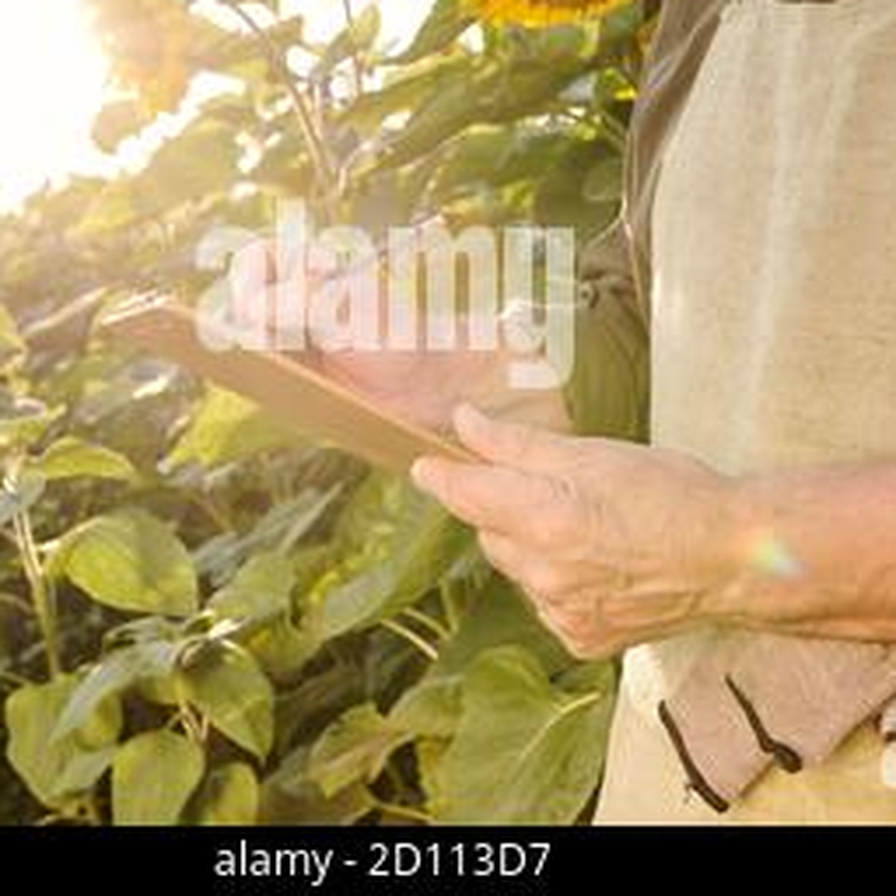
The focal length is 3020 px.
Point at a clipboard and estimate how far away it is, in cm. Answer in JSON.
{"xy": [278, 383], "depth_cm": 167.1}
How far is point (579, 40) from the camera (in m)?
2.495
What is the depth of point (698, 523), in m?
1.586
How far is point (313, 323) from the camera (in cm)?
192.6
